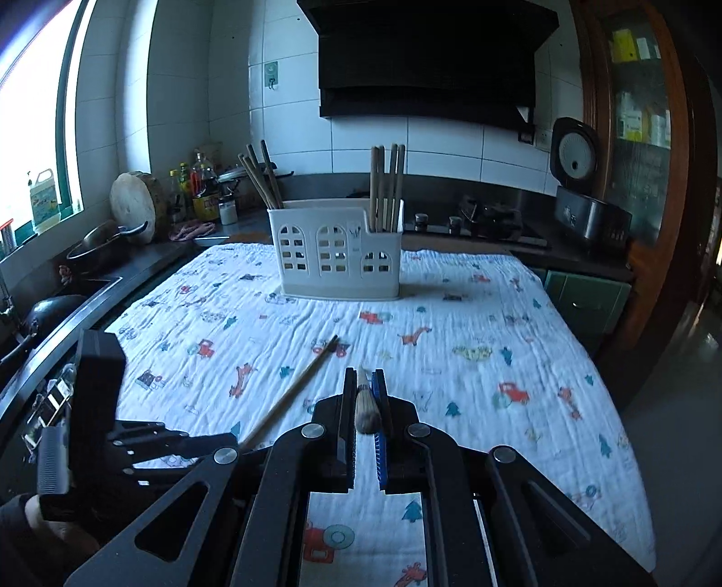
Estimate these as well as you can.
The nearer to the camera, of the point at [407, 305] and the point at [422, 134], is the point at [407, 305].
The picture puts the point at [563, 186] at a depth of 80 cm.
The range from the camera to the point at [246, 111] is 105 cm.
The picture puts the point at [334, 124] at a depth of 106 cm.
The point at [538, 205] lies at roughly 105 cm from the camera.
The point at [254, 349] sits 33 cm from the camera.
